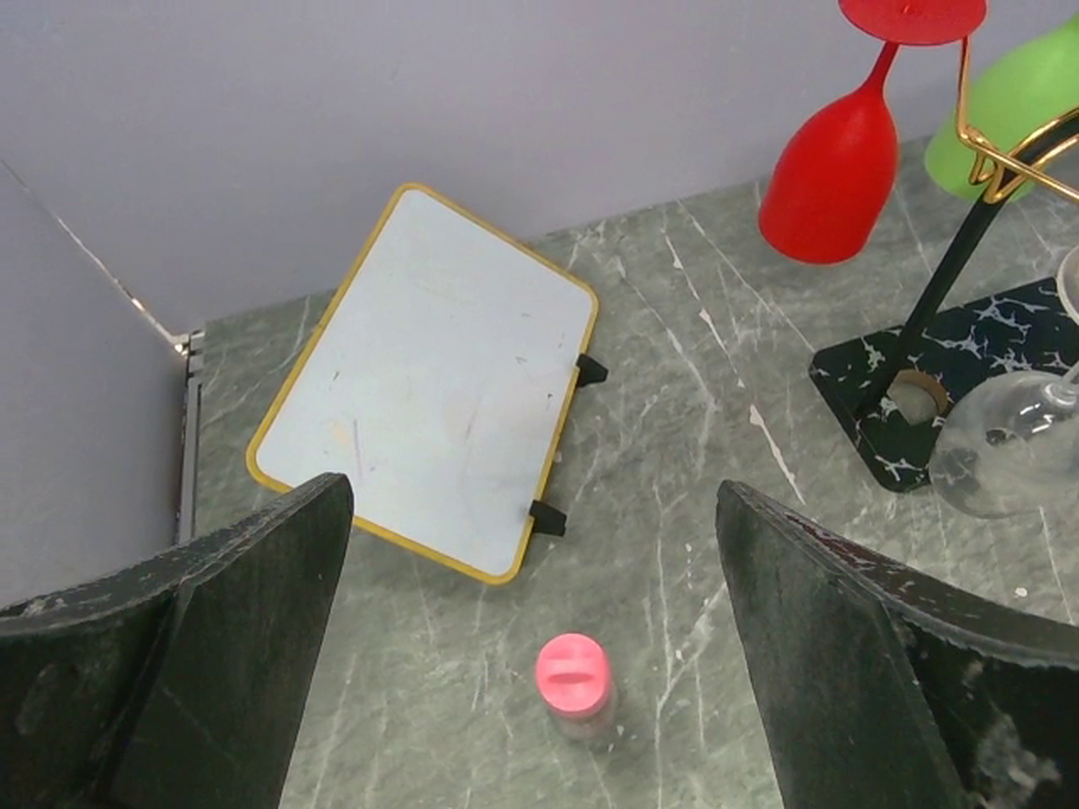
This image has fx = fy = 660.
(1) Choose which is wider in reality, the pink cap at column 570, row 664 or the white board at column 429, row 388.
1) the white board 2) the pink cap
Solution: 1
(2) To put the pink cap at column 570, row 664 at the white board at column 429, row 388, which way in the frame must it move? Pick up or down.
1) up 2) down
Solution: 1
